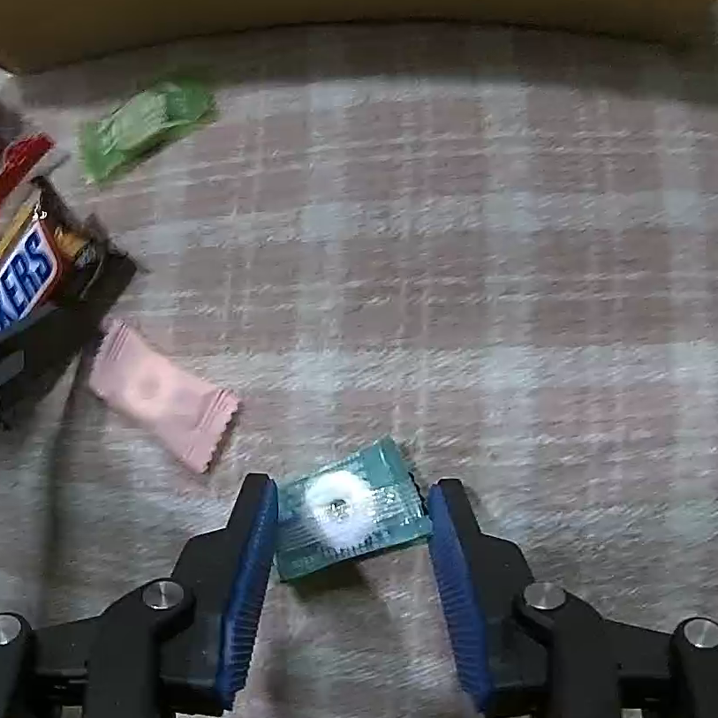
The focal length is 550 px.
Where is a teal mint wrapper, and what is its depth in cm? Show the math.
Pixel: (355, 507)
Edges: (327, 466), (357, 557)
Span in pixels = sqrt((357 - 327)^2 + (557 - 466)^2) = 96 px
Real span: about 2.4 cm
Depth = focal length * real span / span in pixels = 550 * 2.4 / 96 = 13.8 cm
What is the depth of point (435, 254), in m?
0.133
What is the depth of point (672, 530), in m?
0.112
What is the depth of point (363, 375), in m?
0.135
